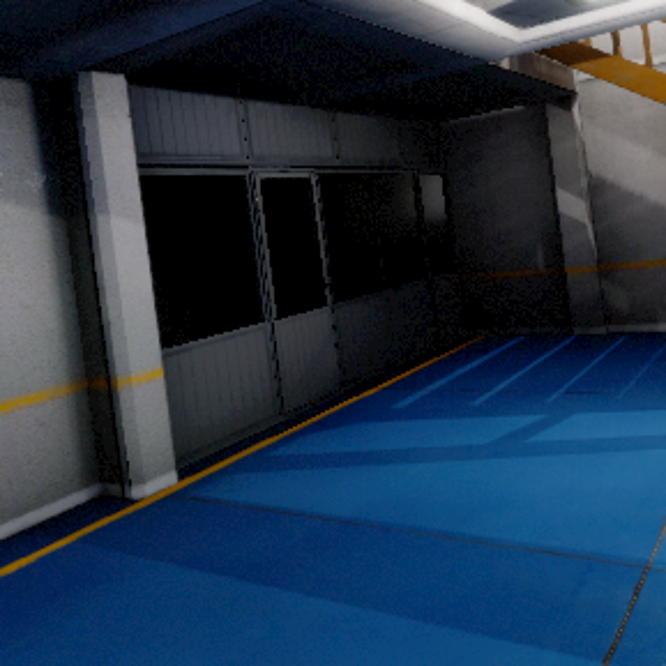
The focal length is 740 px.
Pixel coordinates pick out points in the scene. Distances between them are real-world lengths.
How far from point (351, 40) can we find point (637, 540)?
4463mm

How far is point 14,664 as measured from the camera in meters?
4.11

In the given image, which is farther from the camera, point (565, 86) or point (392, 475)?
point (565, 86)

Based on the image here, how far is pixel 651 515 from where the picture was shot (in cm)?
526

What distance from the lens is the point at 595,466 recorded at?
20.6ft

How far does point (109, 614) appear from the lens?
4.58 meters

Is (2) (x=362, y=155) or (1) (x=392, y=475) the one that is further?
(2) (x=362, y=155)

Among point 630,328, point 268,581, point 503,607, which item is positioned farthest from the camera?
point 630,328

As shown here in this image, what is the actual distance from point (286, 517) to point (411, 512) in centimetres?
94

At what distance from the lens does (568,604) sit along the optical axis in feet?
13.9

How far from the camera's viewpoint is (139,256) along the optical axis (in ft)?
21.5

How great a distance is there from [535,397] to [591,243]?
4297 mm

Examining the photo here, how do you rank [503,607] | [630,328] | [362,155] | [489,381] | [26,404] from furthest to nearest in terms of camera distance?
[630,328] → [362,155] → [489,381] → [26,404] → [503,607]

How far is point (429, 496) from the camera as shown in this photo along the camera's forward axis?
19.6 feet

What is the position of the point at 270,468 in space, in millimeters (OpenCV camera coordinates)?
(-621, 1230, 7062)

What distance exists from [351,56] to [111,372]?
4124mm

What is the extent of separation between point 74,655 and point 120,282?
317 cm

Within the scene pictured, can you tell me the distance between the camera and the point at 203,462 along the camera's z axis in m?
7.51

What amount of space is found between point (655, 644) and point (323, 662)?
1.58m

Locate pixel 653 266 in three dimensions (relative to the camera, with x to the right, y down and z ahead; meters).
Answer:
(4.81, -1.10, 11.66)

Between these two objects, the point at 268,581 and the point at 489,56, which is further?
the point at 489,56

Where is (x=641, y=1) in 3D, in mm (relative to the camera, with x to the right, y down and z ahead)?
(2851, -3129, 6855)

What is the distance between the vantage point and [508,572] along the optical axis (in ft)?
15.3
